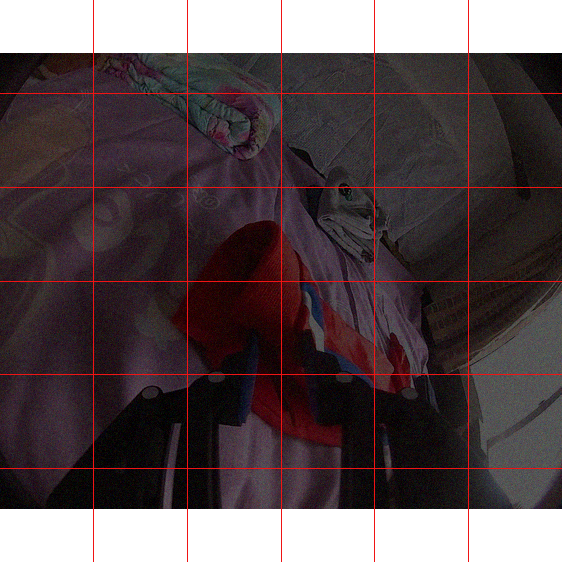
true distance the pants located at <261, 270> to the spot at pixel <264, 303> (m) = 0.019
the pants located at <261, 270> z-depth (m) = 0.123
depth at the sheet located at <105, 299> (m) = 0.096
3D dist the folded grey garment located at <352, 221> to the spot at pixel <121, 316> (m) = 0.507
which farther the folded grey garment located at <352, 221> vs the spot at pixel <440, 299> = spot at pixel <440, 299>
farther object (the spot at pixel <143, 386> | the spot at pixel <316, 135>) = spot at pixel <316, 135>
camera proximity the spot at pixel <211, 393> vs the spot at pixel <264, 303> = spot at pixel <211, 393>
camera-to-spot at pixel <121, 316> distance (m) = 0.100
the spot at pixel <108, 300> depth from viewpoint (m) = 0.098
